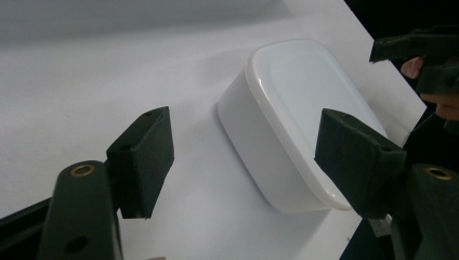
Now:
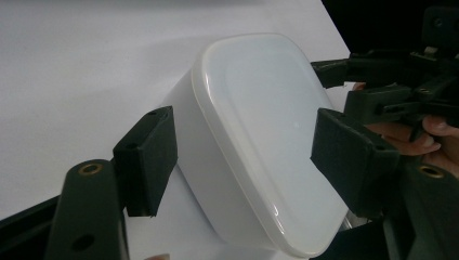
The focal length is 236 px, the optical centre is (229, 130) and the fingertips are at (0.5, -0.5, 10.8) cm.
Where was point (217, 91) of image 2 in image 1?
[265, 84]
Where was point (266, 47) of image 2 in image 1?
[300, 50]
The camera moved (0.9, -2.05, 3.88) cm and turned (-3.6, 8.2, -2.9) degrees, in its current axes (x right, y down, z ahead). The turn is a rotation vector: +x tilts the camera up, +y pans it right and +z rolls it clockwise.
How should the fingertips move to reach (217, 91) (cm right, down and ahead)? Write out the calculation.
Match in image 1: (265, 84)
Lens distortion: small
Corrected for the turn = (265, 84) rotated by (3.6, -8.2, 2.9) degrees = (234, 70)
Parallax in y = 70 − 91 = -21 px
Pixels from centre = 70 − 130 = -60 px
Depth = (focal length × move down − pixels from centre × move ahead) ÷ parallax = (236 × (-2.05) − (-60) × 3.88) ÷ (-21) = (-483.8 − (-232.8)) ÷ (-21) = -251 ÷ (-21) = 12.0 cm
Right of the camera = (x − centre x) × depth ÷ focal length = (217 − 229) × 12.0 ÷ 236 = -0.6 cm
Down from the camera = (y − centre y) × depth ÷ focal length = (91 − 130) × 12.0 ÷ 236 = -2.0 cm
From the fingertips = (right, down, depth) − fingertips = (-0.6, -2.0, 12.0) − (0.5, -0.5, 10.8) = (-1.1, -1.5, 1.2) cm
Between the fingers? no
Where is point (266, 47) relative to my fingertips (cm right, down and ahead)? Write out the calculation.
Match in image 1: (300, 50)
Lens distortion: small
Corrected for the turn = (300, 50) rotated by (3.6, -8.2, 2.9) degrees = (270, 39)
Parallax in y = 39 − 47 = -8 px, too small to triangulate
Estimated depth ≈ 15.2 cm
Right of the camera = (x − centre x) × depth ÷ focal length = (266 − 229) × 15.2 ÷ 236 = 2.4 cm
Down from the camera = (y − centre y) × depth ÷ focal length = (47 − 130) × 15.2 ÷ 236 = -5.3 cm
From the fingertips = (right, down, depth) − fingertips = (2.4, -5.3, 15.2) − (0.5, -0.5, 10.8) = (1.9, -4.8, 4.4) cm
Between the fingers? no
